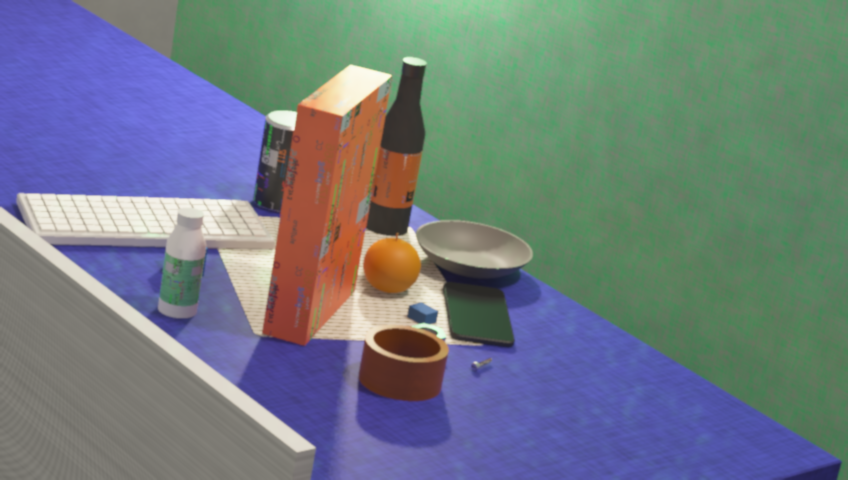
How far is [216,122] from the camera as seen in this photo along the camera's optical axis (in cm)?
301.4

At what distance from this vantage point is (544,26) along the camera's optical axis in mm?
2948

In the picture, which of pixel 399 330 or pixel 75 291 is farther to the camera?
pixel 399 330

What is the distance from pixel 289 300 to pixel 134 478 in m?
0.45

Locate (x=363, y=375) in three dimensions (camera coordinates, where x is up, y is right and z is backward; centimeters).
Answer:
(-14.9, -6.7, -228.5)

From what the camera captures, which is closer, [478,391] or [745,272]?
[478,391]

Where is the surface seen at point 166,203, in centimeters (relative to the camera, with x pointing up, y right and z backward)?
(4.6, -32.7, -263.9)

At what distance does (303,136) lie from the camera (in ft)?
7.46

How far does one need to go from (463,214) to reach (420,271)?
0.52 meters

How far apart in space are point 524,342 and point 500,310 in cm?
7.0

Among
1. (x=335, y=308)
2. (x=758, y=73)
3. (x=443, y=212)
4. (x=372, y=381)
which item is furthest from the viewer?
(x=443, y=212)

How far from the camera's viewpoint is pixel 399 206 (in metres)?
2.70

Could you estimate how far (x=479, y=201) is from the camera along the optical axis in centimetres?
309.6

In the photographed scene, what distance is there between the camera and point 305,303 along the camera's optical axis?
2335mm

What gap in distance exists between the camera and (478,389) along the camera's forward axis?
2.33 m

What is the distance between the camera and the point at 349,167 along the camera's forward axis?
2.34m

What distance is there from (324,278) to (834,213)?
67.1 cm
